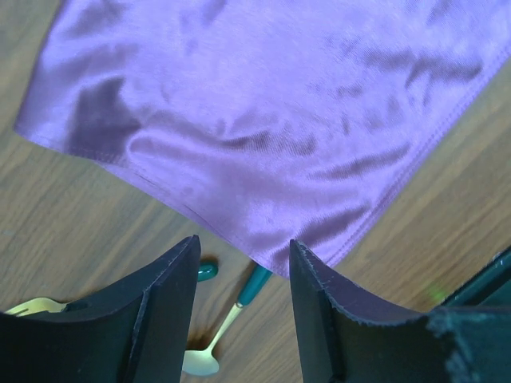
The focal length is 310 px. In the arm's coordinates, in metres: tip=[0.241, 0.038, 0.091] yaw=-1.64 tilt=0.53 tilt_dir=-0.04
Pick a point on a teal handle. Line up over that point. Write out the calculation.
Teal handle: pixel (256, 284)
Where the gripper would land: (249, 194)
Gap right in the image: about 0.007 m
Gap up in the image: about -0.068 m
Image right, in the arm's axes = (cos(yaw), sin(yaw)) = (cos(-1.64), sin(-1.64)) = (-0.069, -0.998)
Image up, in the arm's axes = (-sin(yaw), cos(yaw)) = (0.998, -0.069)
Move = gap right * image right + gap up * image up = 0.007 * (-0.069, -0.998) + (-0.068) * (0.998, -0.069) = (-0.068, -0.002) m
Goal = tip + move = (0.241, 0.038) + (-0.068, -0.002) = (0.173, 0.036) m
Distance to move = sqrt((-0.068)^2 + (-0.002)^2) = 0.068 m
Lined up before moving (within 0.02 m)? 0.068 >= 0.02, so no
